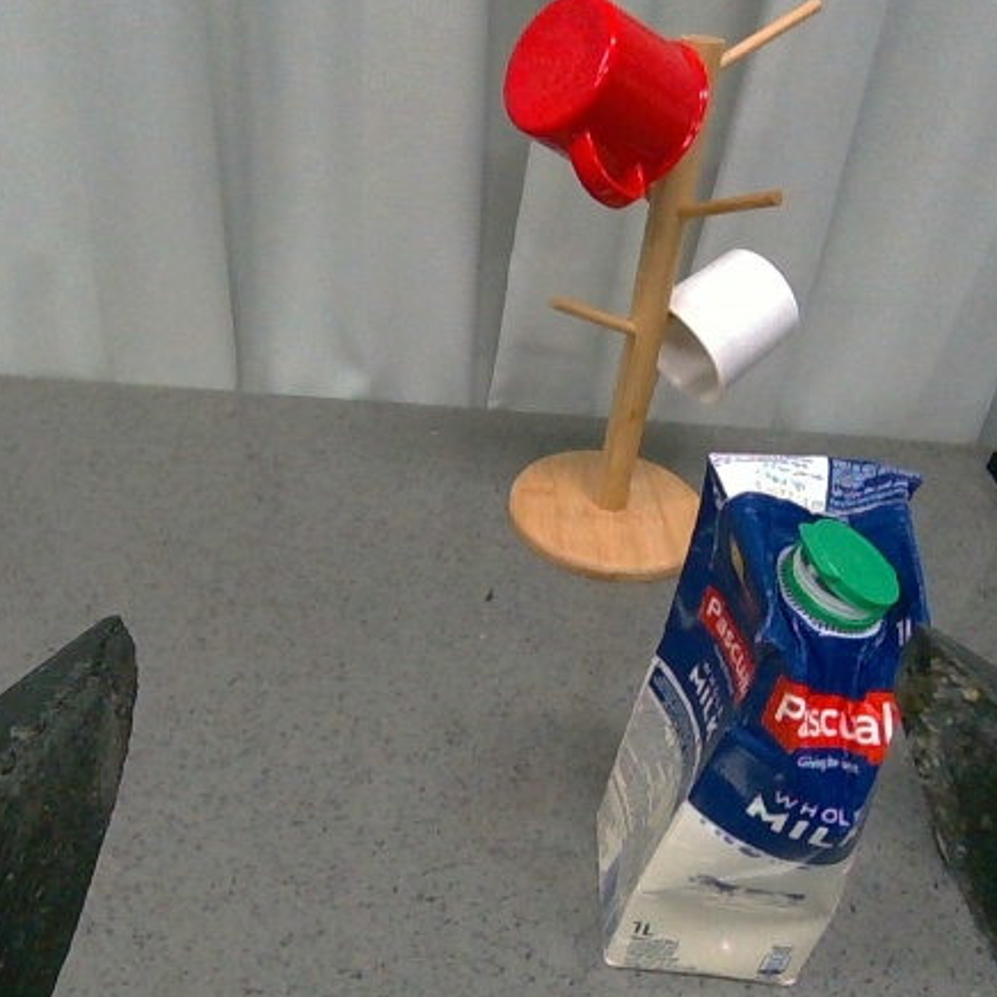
Operator: Which way, up or down in the wrist camera picture, should the jaws move so they point straight at the red mug?
1) up 2) down
Robot: 1) up
Operator: which way to nudge the arm for the red mug, left or right
1) left 2) right
Robot: 2) right
Operator: if the hand moves 0.8 m straight ahead, does it still fall short of the red mug
1) Yes 2) No
Robot: 2) No
